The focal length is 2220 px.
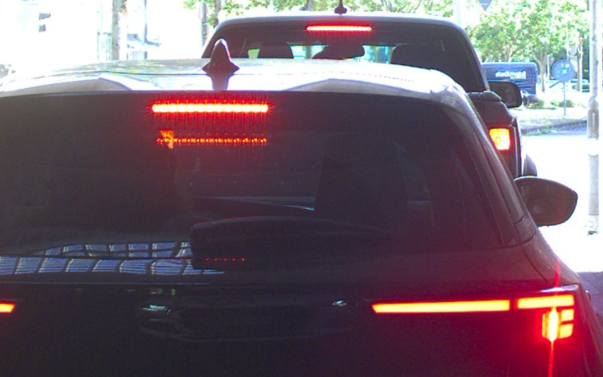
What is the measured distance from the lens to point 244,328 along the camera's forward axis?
4.28 metres

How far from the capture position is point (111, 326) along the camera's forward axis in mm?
4347

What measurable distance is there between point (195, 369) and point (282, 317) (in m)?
0.20

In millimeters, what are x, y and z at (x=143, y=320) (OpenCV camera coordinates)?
(-307, 255, 4377)

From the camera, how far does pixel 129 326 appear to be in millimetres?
4346

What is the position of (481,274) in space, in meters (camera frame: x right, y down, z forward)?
(0.36, 0.17, 4.45)

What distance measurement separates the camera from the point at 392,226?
4.62m

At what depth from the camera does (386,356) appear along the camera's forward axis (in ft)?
14.5

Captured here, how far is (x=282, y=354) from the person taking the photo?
14.4ft

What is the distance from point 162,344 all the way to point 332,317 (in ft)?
1.13

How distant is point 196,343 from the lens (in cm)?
432

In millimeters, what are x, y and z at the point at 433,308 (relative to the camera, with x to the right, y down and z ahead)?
(260, 235, 4376)

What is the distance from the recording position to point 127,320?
4350 mm

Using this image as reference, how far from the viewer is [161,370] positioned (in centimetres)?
433
